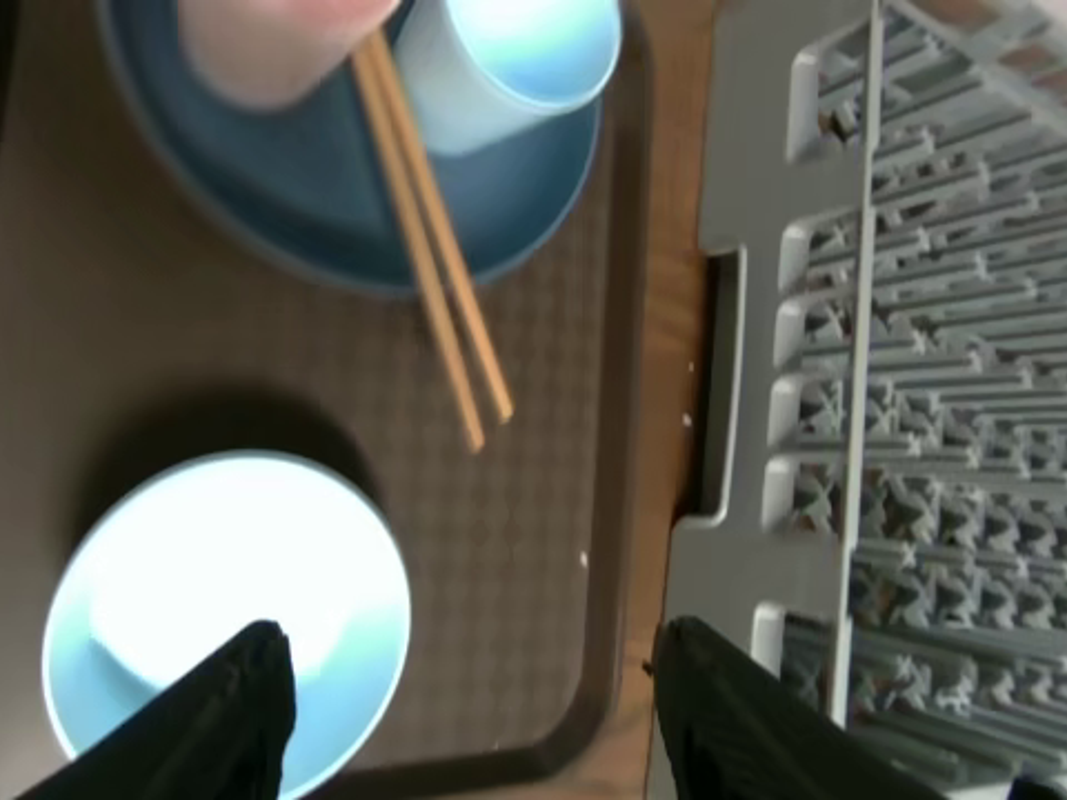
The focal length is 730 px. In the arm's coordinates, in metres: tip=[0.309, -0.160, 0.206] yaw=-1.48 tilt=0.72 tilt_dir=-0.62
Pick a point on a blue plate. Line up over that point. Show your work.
Blue plate: pixel (276, 170)
Where the gripper would land: (201, 521)
Gap right in the picture ≈ 0.027 m
Gap up in the picture ≈ 0.142 m
Picture right, in the arm's axes = (cos(yaw), sin(yaw)) = (cos(-1.48), sin(-1.48)) = (0.091, -0.996)
Picture up, in the arm's axes = (-sin(yaw), cos(yaw)) = (0.996, 0.091)
Move = gap right * picture right + gap up * picture up = 0.027 * (0.091, -0.996) + 0.142 * (0.996, 0.091) = (0.144, -0.014) m
Goal = tip + move = (0.309, -0.160) + (0.144, -0.014) = (0.453, -0.174) m
Distance to move = sqrt(0.144^2 + (-0.014)^2) = 0.145 m
Lined up before the move (within 0.02 m)? 0.145 >= 0.02, so no
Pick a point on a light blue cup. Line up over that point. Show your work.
Light blue cup: pixel (247, 541)
Where the gripper would land: (201, 521)
Gap right in the picture ≈ 0.018 m
Gap up in the picture ≈ -0.009 m
Picture right, in the arm's axes = (cos(yaw), sin(yaw)) = (cos(-1.48), sin(-1.48)) = (0.091, -0.996)
Picture up, in the arm's axes = (-sin(yaw), cos(yaw)) = (0.996, 0.091)
Move = gap right * picture right + gap up * picture up = 0.018 * (0.091, -0.996) + (-0.009) * (0.996, 0.091) = (-0.007, -0.019) m
Goal = tip + move = (0.309, -0.160) + (-0.007, -0.019) = (0.302, -0.179) m
Distance to move = sqrt((-0.007)^2 + (-0.019)^2) = 0.02025 m
Lined up before the move (within 0.02 m)? 0.02025 >= 0.02, so no
